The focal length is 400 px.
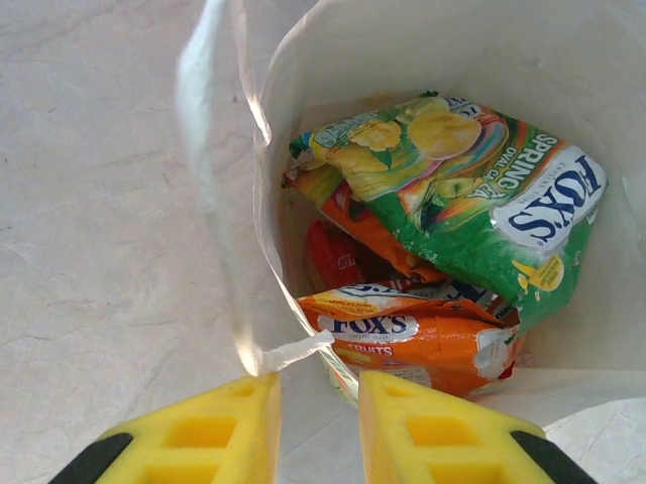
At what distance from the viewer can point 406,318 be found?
0.580ft

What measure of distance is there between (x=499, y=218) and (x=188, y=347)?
0.961ft

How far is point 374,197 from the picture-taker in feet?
0.619

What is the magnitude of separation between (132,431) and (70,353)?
1.143 ft

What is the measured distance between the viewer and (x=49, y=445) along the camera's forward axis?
0.331 m

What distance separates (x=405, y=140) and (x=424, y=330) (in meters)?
0.097

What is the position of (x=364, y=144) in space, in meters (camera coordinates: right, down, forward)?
(0.024, -0.049, 0.197)

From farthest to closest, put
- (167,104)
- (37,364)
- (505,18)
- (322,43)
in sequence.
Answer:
1. (167,104)
2. (37,364)
3. (505,18)
4. (322,43)

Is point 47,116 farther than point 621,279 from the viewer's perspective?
Yes

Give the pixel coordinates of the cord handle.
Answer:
(293, 352)

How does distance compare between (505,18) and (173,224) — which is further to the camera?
(173,224)

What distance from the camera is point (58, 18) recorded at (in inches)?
16.58

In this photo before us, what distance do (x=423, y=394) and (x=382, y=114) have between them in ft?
0.560

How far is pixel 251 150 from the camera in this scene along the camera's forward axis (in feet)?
1.354

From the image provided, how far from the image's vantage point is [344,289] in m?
0.189

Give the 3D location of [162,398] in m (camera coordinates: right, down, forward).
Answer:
(-0.138, 0.138, 0.349)

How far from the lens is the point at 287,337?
0.373 m

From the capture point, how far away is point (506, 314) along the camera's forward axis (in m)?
0.166
